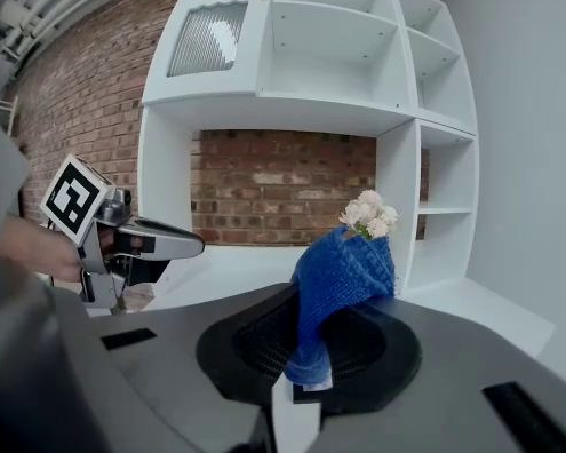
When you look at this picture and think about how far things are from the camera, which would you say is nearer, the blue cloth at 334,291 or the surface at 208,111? the blue cloth at 334,291
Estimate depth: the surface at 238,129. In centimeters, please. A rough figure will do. approx. 63 centimeters
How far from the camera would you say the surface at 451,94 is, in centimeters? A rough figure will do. approx. 33 centimeters
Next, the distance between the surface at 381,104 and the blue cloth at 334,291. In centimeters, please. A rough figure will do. approx. 45 centimeters
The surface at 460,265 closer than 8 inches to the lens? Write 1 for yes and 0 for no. 0
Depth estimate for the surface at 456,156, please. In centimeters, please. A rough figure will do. approx. 39 centimeters
